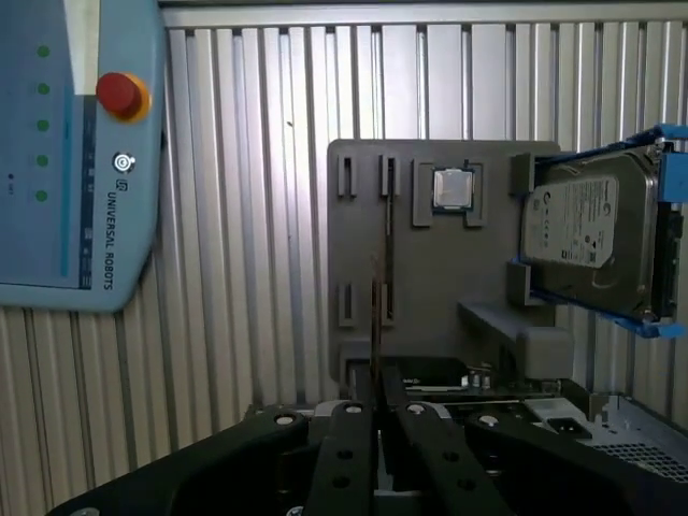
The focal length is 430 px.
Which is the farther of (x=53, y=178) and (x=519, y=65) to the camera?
(x=519, y=65)

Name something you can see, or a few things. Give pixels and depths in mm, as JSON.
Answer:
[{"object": "ram", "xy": [389, 237], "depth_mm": 368}, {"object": "grey parts holder", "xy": [430, 278], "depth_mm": 376}, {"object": "light blue teach pendant", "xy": [76, 161], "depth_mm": 334}, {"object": "small square chip", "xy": [453, 189], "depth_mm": 358}]

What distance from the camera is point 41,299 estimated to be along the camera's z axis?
0.340m

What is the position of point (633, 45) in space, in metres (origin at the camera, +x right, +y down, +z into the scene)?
(0.254, -0.191, 0.370)

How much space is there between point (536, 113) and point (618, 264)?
0.179 m

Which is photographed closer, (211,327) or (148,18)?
(148,18)

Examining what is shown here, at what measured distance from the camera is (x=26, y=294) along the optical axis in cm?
33.8

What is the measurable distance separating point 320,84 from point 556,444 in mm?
335

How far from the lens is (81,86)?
1.075 feet

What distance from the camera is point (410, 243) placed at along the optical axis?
0.372 meters

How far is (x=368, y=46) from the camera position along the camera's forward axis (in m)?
0.362

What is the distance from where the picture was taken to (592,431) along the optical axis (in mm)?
358

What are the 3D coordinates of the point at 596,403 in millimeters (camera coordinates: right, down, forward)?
(162, 90, 270)

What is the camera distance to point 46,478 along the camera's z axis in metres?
0.390

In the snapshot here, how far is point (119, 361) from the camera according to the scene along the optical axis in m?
0.383

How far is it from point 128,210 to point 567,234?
33.3 centimetres
